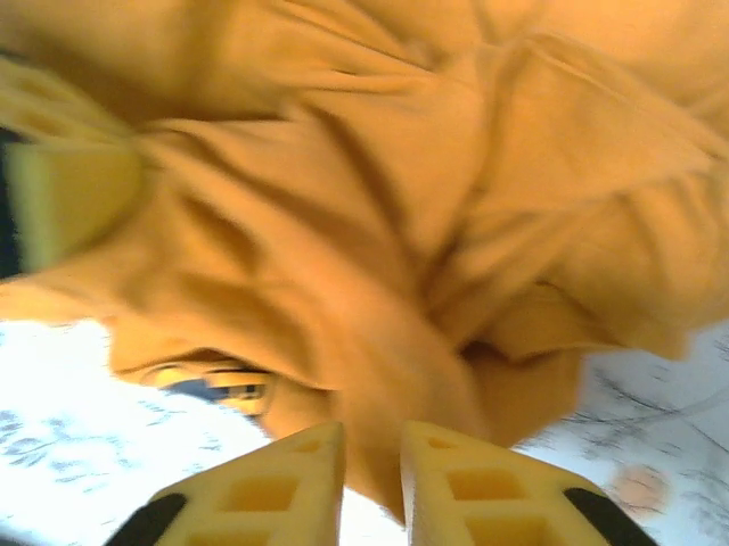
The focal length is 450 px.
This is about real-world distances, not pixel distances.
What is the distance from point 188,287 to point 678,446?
19.8cm

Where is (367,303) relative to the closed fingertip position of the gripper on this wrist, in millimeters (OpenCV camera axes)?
(-1, -27, 36)

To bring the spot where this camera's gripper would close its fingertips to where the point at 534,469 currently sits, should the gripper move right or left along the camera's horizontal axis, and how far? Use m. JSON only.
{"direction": "right", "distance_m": 0.025}

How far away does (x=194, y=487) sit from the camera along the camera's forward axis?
0.214 feet

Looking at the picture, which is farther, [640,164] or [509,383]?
[509,383]

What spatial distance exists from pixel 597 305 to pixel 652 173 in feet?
0.179

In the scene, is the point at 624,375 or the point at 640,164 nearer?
the point at 640,164

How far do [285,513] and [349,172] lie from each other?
0.100 m

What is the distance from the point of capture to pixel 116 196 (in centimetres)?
12.1

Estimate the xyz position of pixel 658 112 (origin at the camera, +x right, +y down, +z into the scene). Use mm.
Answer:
(70, -39, 105)

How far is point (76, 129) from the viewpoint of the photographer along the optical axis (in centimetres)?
11.3

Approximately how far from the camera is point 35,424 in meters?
0.224

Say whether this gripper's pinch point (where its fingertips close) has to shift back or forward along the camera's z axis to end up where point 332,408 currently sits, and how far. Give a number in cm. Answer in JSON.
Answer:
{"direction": "forward", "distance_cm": 5.1}

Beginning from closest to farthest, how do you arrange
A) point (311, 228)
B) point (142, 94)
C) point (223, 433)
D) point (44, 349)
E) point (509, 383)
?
point (311, 228)
point (509, 383)
point (142, 94)
point (223, 433)
point (44, 349)

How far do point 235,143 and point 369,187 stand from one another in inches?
1.68

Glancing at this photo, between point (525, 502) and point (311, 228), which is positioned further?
point (311, 228)

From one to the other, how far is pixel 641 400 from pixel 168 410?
214 mm

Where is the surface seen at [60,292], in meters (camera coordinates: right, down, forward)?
(-0.096, 0.006, 0.137)

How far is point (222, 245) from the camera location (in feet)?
0.463

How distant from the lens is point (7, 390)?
0.230 metres

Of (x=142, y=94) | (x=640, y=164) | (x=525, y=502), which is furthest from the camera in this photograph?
(x=142, y=94)

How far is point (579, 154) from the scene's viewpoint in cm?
11.7

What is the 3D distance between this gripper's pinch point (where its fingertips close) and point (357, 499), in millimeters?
120

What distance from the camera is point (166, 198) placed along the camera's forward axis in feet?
0.441

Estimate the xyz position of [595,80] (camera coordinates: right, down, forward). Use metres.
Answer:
(0.059, -0.050, 0.114)

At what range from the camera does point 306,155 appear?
13.3 centimetres

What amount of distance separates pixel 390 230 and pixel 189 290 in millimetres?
67
